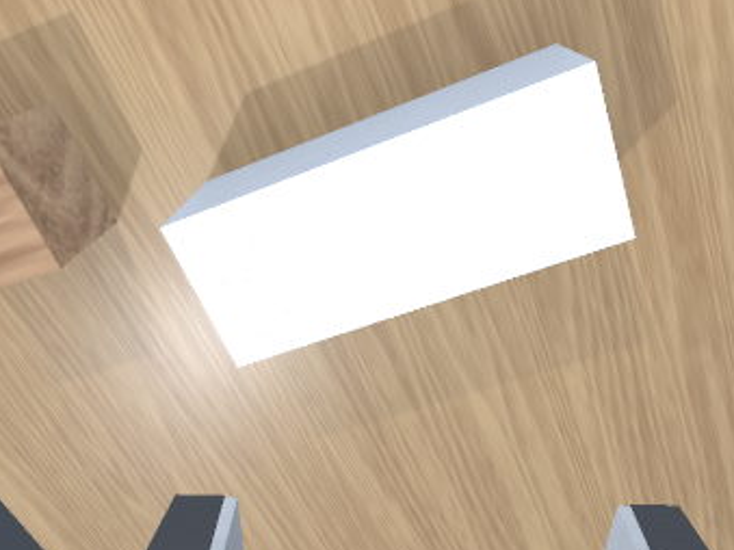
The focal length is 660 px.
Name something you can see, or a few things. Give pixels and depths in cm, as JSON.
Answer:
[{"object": "block", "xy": [408, 206], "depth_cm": 19.1}]

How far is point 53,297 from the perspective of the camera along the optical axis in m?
0.268

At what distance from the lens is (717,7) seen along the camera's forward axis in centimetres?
21.3

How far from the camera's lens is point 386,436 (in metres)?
0.286

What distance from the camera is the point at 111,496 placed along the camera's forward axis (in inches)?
12.18

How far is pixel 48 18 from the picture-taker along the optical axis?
0.741 feet

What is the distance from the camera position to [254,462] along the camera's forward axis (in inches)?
11.65

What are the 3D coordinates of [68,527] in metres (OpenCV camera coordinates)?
(-0.147, 0.124, 0.319)

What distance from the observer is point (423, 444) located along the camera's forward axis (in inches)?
11.29

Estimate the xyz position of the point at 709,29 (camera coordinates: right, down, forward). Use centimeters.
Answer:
(10.9, -7.8, 21.5)

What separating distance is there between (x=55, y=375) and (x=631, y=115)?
25.0cm

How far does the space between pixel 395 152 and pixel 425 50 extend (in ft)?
0.183

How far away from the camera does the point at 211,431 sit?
0.291m
